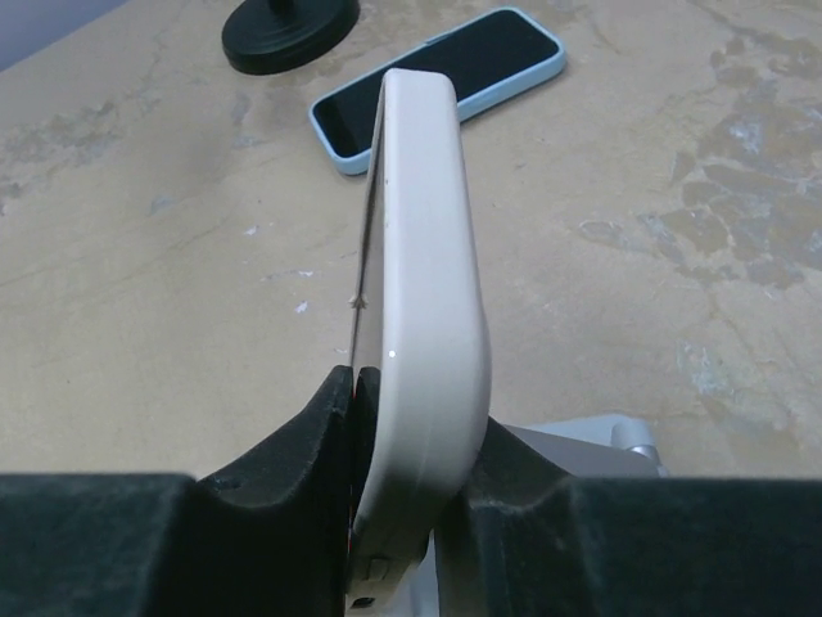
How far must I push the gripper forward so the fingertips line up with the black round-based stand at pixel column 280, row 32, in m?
0.342m.
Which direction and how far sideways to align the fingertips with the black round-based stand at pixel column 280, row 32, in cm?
Left 8.6cm.
